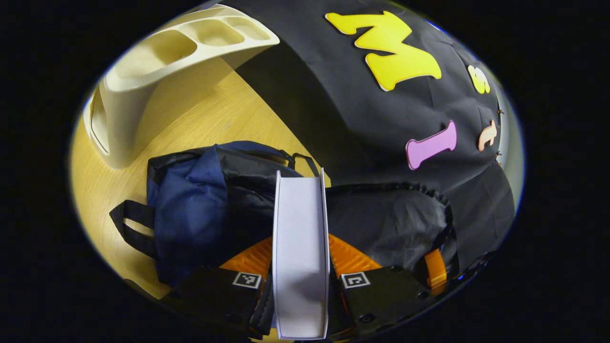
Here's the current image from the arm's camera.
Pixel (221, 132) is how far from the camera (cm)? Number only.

24.0

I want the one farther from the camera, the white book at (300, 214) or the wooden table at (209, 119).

wooden table

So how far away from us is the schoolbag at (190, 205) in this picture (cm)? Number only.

12.5

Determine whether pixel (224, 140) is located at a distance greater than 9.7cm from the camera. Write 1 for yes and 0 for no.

1

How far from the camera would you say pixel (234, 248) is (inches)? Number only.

5.5

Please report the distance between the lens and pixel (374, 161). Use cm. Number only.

53.7

